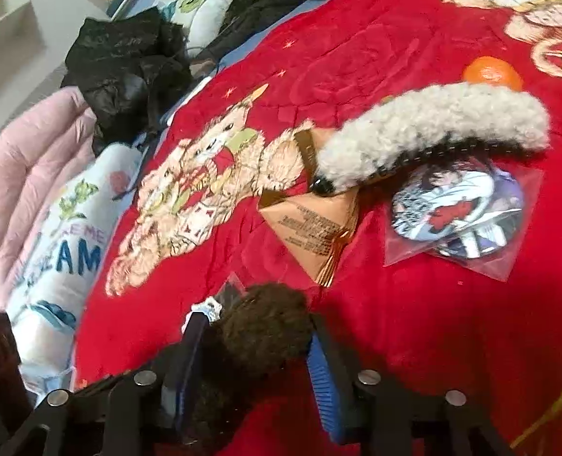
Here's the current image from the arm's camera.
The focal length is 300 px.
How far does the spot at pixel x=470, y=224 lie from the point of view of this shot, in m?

0.105m

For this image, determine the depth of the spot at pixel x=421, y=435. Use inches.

2.4in

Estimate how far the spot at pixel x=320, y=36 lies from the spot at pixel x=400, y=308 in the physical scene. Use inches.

15.7in

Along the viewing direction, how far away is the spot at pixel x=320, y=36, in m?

0.370m

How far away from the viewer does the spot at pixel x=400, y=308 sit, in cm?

12.2cm

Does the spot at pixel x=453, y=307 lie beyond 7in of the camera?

no

